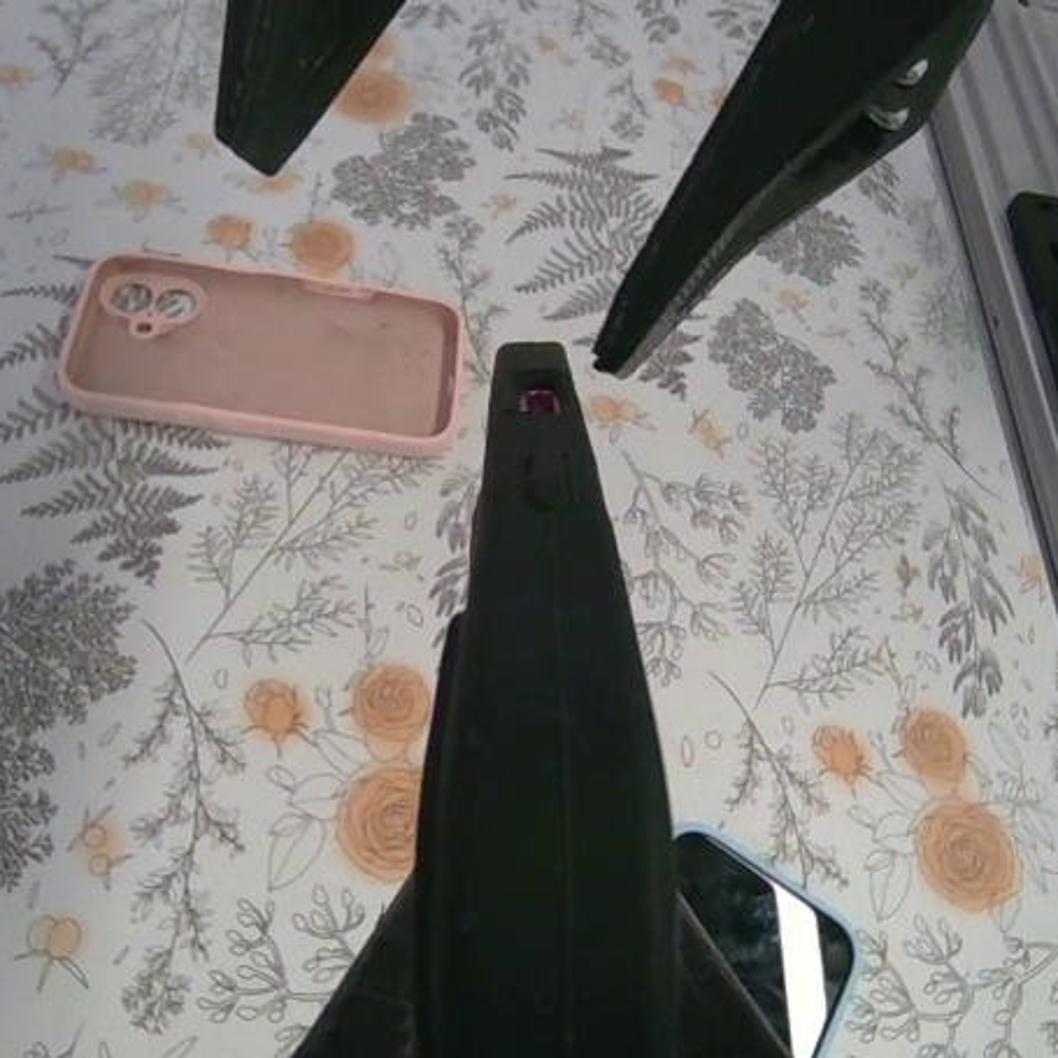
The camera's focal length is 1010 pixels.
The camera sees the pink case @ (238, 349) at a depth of 40.2 centimeters.
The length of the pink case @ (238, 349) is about 15.4 centimeters.
